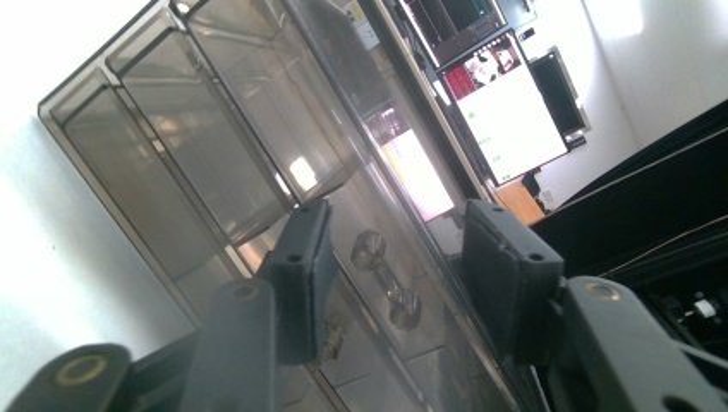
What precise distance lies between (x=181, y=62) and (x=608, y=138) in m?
4.021

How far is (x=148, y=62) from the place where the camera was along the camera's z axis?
0.403 ft

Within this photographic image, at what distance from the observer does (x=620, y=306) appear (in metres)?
0.061

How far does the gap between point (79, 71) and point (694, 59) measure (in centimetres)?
368.3

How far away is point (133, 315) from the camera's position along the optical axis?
0.442 feet

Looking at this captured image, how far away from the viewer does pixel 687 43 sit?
2650mm

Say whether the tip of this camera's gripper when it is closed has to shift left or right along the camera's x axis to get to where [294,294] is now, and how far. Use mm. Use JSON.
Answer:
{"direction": "left", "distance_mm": 22}

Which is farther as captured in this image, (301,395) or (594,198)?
(594,198)

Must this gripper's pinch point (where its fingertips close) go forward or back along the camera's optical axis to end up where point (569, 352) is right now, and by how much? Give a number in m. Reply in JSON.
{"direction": "back", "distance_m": 0.047}

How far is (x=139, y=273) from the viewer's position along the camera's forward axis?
144 mm

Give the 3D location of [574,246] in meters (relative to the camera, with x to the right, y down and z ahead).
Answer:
(0.645, 0.121, 1.129)

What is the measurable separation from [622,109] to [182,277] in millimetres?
4038

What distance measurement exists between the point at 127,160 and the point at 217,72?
0.050 metres

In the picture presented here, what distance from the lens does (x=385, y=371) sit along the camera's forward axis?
0.140 m

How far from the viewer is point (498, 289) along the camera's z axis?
0.079 metres

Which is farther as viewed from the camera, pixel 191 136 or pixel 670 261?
pixel 670 261

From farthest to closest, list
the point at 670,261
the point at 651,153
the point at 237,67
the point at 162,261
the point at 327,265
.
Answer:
the point at 651,153 → the point at 670,261 → the point at 162,261 → the point at 237,67 → the point at 327,265

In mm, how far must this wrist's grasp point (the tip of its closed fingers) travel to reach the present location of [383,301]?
29

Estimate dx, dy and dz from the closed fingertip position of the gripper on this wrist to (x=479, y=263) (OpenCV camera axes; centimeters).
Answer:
(1.8, 0.5, -2.5)

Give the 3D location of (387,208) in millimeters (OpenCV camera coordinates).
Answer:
(7, 0, 99)

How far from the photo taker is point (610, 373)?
4.9 cm

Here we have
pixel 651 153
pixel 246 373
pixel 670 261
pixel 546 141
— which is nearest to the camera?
pixel 246 373

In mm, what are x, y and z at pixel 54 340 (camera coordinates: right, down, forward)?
(-93, 40, 111)

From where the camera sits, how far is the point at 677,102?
290.8 cm

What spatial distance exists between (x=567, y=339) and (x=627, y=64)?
12.896 ft

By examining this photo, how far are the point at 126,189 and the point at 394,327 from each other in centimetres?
11.2

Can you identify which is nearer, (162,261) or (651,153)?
(162,261)
